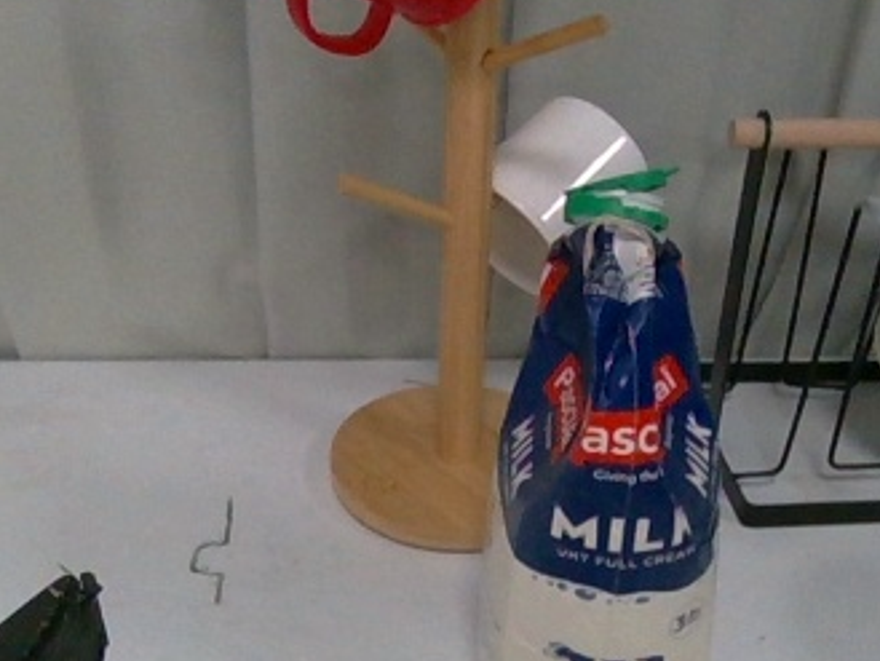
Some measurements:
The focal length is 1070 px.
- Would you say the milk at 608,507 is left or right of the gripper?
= right
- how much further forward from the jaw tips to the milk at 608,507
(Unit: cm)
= 16
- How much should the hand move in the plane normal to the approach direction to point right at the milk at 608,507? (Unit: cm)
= 4 right, 12 down
